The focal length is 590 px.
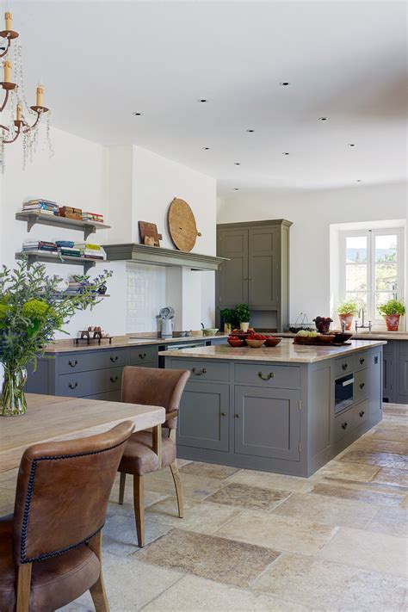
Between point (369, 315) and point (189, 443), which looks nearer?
point (189, 443)

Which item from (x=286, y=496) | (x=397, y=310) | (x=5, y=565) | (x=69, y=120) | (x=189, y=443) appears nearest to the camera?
(x=5, y=565)

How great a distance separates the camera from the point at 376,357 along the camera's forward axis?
6.02 meters

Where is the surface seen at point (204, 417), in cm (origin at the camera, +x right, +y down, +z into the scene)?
(0, 84, 441)

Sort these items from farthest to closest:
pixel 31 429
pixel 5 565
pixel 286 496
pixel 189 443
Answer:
1. pixel 189 443
2. pixel 286 496
3. pixel 31 429
4. pixel 5 565

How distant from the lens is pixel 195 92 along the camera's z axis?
4703 millimetres

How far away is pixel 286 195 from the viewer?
878cm

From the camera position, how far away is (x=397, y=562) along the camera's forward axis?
2.69 metres

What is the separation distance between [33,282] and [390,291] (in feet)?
22.4

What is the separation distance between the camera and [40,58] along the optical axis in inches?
162

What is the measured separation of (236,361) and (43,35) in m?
2.54

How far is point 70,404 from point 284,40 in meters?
2.69

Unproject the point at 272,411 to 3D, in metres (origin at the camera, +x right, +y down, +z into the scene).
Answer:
(0.48, 0.74, 4.13)

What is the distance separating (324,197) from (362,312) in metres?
1.74

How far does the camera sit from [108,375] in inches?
218

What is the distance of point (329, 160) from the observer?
22.2 ft

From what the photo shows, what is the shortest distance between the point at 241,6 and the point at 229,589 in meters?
3.06

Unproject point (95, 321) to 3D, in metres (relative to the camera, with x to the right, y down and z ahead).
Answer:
(-1.11, 0.16, 5.98)

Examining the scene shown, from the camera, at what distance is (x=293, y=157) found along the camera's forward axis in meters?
6.61

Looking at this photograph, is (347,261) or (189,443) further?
(347,261)

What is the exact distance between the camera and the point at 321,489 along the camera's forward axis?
377 centimetres

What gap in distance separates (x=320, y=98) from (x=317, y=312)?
4.15 metres

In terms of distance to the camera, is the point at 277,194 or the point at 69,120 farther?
the point at 277,194
